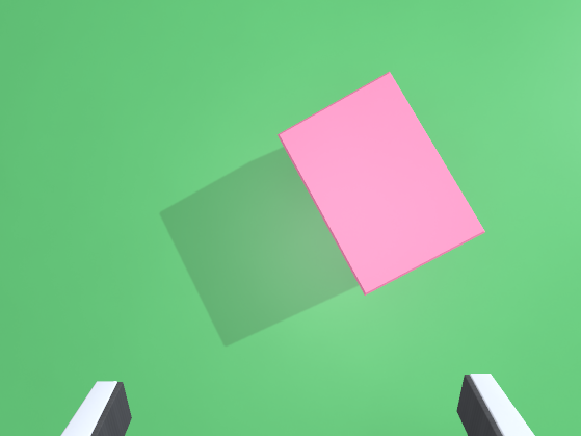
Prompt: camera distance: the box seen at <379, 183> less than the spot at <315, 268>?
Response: yes

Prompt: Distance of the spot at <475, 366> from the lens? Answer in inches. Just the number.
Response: 7.1

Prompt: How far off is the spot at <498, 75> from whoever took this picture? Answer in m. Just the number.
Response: 0.186

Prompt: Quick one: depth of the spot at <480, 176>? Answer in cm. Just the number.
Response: 18.5

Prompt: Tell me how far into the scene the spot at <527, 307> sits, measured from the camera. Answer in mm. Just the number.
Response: 178

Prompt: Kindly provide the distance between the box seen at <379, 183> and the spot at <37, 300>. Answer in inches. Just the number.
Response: 7.2

